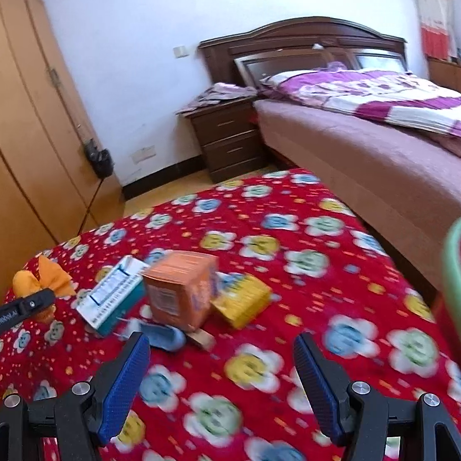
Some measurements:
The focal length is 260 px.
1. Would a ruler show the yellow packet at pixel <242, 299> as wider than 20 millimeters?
yes
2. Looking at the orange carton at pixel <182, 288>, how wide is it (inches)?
2 inches
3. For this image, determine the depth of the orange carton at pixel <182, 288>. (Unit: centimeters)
18 centimeters
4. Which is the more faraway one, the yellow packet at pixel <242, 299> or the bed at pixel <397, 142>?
the bed
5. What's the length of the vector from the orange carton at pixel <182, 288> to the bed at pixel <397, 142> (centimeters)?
84 centimeters
